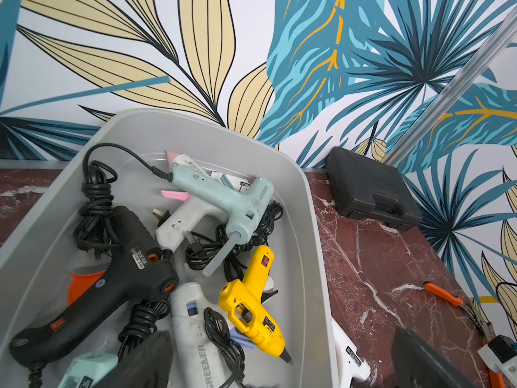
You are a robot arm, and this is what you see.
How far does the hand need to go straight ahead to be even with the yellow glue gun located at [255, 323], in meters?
That'd be 0.133 meters.

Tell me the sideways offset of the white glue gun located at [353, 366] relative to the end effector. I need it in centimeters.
I'd say 10.4 centimeters right.

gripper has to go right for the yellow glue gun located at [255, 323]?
nope

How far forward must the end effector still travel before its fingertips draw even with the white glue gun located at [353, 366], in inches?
Estimated 5.7 inches.

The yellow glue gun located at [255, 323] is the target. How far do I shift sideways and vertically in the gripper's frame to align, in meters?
It's 0.032 meters left and 0.159 meters down.

